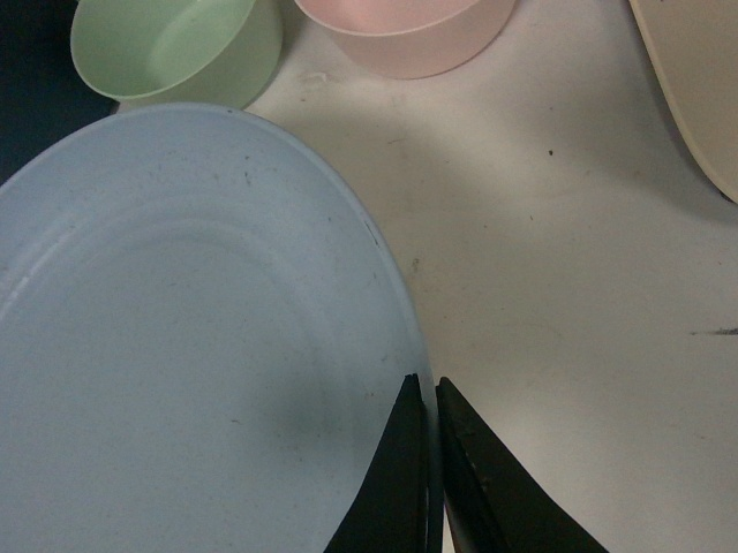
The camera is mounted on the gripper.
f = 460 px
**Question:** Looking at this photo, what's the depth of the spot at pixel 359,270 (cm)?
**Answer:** Around 12.2 centimeters.

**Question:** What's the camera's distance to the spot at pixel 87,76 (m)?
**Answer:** Around 0.232 meters.

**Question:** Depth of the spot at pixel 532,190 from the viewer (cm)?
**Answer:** Around 19.9 centimeters.

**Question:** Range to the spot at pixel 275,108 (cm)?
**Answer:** Around 25.2 centimeters.

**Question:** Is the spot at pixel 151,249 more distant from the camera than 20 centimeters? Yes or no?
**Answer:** No.

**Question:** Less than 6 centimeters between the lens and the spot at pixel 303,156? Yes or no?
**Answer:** No.

